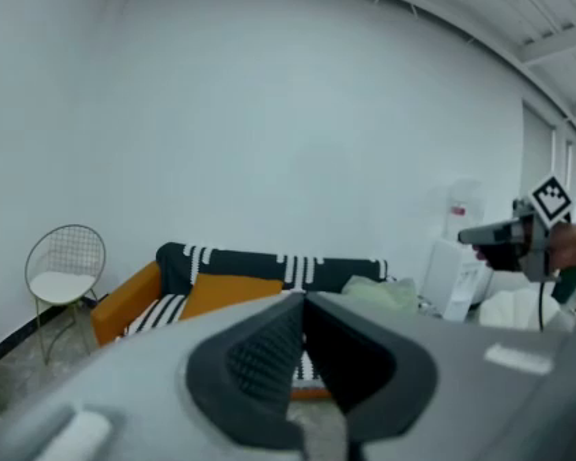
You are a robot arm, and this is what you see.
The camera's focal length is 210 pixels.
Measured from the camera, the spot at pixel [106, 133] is 1.18 m away.
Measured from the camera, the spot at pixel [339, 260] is 1.63 m away.
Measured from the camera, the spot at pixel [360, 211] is 1.55 m away.
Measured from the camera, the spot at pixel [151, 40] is 1.02 m away.
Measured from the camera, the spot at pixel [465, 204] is 1.45 m away.
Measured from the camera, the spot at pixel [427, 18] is 1.08 m away.
